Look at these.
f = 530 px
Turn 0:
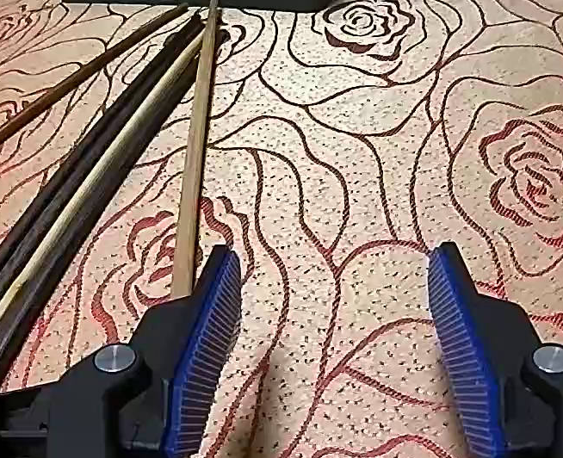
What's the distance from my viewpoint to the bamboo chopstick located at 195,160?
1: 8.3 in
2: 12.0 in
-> 1: 8.3 in
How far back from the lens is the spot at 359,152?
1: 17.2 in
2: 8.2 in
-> 2: 8.2 in
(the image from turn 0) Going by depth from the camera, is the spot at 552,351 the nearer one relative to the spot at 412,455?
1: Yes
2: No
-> 1: Yes
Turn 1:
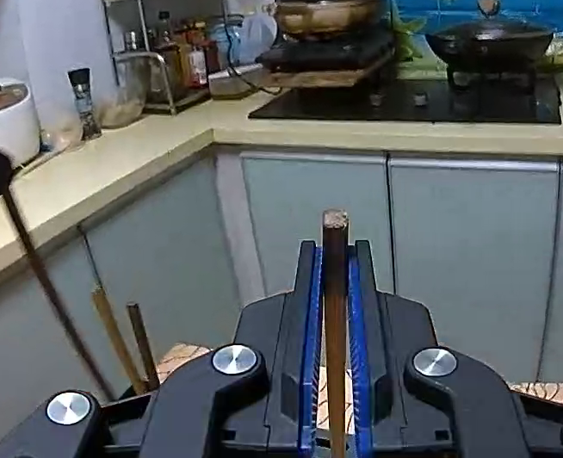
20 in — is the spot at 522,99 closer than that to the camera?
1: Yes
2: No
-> 2: No
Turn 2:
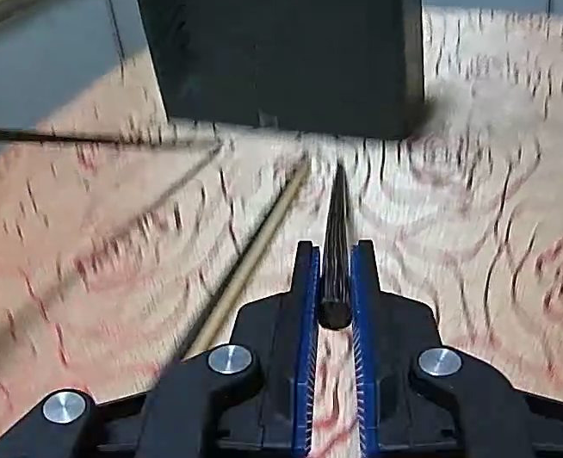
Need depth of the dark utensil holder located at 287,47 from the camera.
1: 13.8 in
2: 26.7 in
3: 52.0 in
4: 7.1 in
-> 1: 13.8 in
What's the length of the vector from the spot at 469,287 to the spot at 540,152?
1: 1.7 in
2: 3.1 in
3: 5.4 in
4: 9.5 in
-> 3: 5.4 in
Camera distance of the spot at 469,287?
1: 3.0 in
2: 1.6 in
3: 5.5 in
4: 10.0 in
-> 4: 10.0 in
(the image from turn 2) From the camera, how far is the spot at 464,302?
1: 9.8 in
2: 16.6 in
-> 1: 9.8 in
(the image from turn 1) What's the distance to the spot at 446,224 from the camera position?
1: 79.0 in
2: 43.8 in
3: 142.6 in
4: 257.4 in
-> 2: 43.8 in
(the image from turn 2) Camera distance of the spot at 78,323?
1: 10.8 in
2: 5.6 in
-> 1: 10.8 in
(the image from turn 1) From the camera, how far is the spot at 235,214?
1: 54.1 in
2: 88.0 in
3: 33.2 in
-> 1: 54.1 in
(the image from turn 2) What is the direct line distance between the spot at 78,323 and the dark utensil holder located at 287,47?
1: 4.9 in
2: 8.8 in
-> 2: 8.8 in
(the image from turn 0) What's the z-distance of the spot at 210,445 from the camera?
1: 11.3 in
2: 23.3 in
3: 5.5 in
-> 3: 5.5 in
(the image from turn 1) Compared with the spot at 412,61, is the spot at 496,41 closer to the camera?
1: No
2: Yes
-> 2: Yes
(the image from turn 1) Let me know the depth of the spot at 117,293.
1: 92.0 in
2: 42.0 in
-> 2: 42.0 in
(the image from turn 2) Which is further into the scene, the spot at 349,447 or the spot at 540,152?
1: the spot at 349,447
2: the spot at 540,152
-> 2: the spot at 540,152
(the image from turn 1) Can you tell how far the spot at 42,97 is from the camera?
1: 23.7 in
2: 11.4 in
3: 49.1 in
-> 3: 49.1 in
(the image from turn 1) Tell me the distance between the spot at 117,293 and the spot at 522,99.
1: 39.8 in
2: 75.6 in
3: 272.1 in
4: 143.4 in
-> 1: 39.8 in
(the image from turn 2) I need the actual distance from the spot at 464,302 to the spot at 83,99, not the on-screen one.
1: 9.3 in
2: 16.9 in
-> 2: 16.9 in
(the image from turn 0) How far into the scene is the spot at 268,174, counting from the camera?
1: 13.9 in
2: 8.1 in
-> 2: 8.1 in
